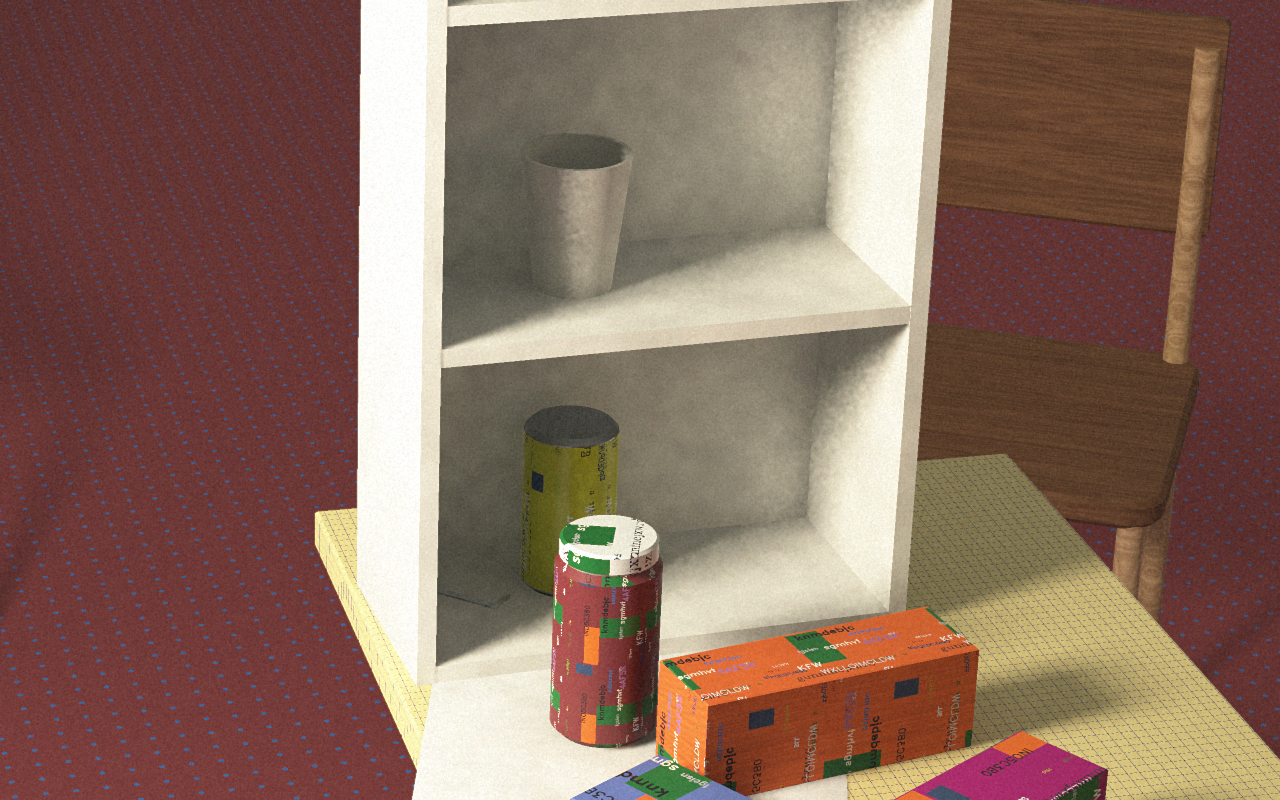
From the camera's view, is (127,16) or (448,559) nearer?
(448,559)

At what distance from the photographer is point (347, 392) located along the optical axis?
4.94m

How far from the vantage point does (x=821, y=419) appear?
259.2cm

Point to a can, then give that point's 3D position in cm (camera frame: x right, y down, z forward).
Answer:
(563, 482), at (-5.3, 5.7, 246.3)

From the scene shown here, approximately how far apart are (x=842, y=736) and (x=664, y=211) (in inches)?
16.47

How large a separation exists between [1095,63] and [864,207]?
143.4 centimetres

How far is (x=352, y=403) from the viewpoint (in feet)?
16.09

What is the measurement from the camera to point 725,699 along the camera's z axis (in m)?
2.25

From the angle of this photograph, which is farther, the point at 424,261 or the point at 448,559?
the point at 448,559

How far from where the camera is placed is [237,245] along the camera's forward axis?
17.831 feet

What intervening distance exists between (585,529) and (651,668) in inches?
3.97

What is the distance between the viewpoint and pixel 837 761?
7.566 ft

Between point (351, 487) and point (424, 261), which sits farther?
point (351, 487)

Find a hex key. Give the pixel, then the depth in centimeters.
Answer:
[474,599], 248.8 centimeters

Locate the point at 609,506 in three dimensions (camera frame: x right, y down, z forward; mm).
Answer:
(-21, 74, 2487)

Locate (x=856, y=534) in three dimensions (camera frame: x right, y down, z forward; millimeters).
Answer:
(154, 96, 2547)

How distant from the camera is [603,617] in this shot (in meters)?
2.29

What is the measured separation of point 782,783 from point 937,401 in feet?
5.14

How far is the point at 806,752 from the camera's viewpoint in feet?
7.52
